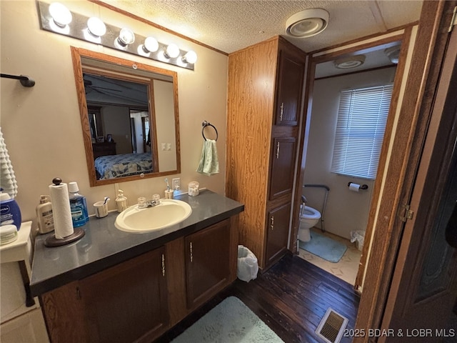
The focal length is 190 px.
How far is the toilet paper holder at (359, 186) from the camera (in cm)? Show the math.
Endpoints: (347, 184), (368, 188)
Real size ≈ 26.8 cm
Apparent size = √((368 - 347)² + (188 - 184)²) = 21 px
Distance from the camera = focal length · real size / apparent size = 190 · 26.8 / 21 = 242.5 cm
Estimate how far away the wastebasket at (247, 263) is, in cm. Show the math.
Endpoints: (248, 248), (247, 282)
Real size ≈ 33.4 cm
Apparent size = √((248 - 247)² + (282 - 248)²) = 34 px
Distance from the camera = focal length · real size / apparent size = 190 · 33.4 / 34 = 186.6 cm
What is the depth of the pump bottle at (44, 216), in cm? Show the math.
Endpoints: (42, 195), (46, 233)
Real size ≈ 22.4 cm
Apparent size = √((46 - 42)² + (233 - 195)²) = 38 px
Distance from the camera = focal length · real size / apparent size = 190 · 22.4 / 38 = 112.0 cm
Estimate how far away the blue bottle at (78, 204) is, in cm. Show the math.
Endpoints: (74, 181), (81, 226)
Real size ≈ 28.6 cm
Apparent size = √((81 - 74)² + (226 - 181)²) = 46 px
Distance from the camera = focal length · real size / apparent size = 190 · 28.6 / 46 = 118.1 cm
